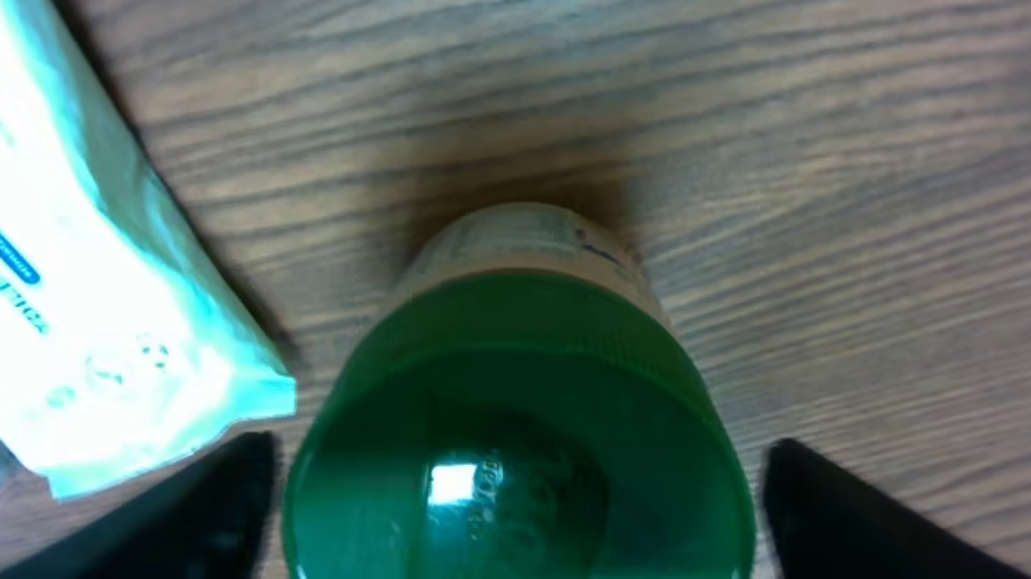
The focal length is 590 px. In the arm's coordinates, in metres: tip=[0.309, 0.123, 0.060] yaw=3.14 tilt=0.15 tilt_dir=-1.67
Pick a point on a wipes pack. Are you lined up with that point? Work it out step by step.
Wipes pack: at (115, 360)
Spot straight below the gripper: (521, 466)
Offset right in the picture ~ -0.100 m
Offset up in the picture ~ -0.006 m (measured parallel to the ground, though from here the point appears above the landing spot)
Picture right, in the arm's axes = (cos(yaw), sin(yaw)) = (cos(3.14), sin(3.14)) = (-1.000, 0.002)
Picture up, in the arm's axes = (-sin(yaw), cos(yaw)) = (-0.002, -1.000)
Move = offset right * picture right + offset up * picture up = -0.100 * (-1.000, 0.002) + (-0.006) * (-0.002, -1.000) = (0.100, 0.006) m
Target = tip + move = (0.309, 0.123) + (0.100, 0.006) = (0.409, 0.129) m
Distance to move = sqrt(0.100**2 + 0.006**2) = 0.100 m
Lined up (within 0.02 m)? 0.100 >= 0.02, so no
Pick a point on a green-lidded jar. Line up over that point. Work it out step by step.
Green-lidded jar: at (518, 451)
Spot straight below the gripper: (521, 466)
Offset right in the picture ~ 0.000 m
Offset up in the picture ~ 0.018 m
Picture right, in the arm's axes = (cos(yaw), sin(yaw)) = (cos(3.14), sin(3.14)) = (-1.000, 0.002)
Picture up, in the arm's axes = (-sin(yaw), cos(yaw)) = (-0.002, -1.000)
Move = offset right * picture right + offset up * picture up = 0.000 * (-1.000, 0.002) + 0.018 * (-0.002, -1.000) = (0.000, -0.018) m
Target = tip + move = (0.309, 0.123) + (0.000, -0.018) = (0.309, 0.105) m
Distance to move = sqrt(0.000**2 + (-0.018)**2) = 0.018 m
Lined up before the move (within 0.02 m)? 0.018 < 0.02, so yes
